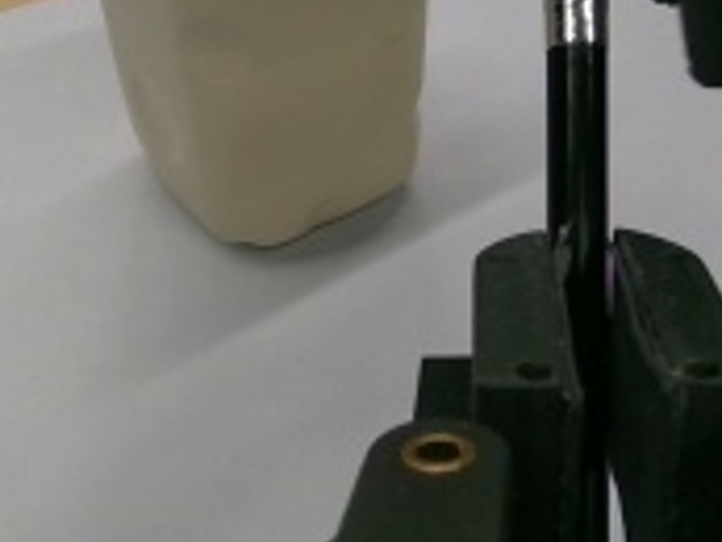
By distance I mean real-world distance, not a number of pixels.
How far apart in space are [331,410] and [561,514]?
193 millimetres

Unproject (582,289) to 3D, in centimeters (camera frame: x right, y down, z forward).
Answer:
(2.2, 0.2, 8.6)

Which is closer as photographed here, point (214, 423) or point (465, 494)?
point (465, 494)

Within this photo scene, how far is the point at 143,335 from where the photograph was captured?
0.285m

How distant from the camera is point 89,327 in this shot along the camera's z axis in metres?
0.288

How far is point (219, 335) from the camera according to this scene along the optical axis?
0.284 meters

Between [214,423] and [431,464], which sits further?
[214,423]

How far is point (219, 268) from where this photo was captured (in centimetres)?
30.4

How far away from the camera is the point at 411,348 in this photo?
279 mm

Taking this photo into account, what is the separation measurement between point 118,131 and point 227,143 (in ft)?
0.335

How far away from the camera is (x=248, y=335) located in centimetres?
28.4

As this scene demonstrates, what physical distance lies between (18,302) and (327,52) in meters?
0.124

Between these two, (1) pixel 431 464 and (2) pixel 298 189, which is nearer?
(1) pixel 431 464

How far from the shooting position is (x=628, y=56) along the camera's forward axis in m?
0.390

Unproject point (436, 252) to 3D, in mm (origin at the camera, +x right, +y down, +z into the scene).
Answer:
(26, -6, 308)

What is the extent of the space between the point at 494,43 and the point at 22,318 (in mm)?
224

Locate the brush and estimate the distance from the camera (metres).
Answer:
(573, 72), 0.090 metres

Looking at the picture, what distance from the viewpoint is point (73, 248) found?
31.2 centimetres
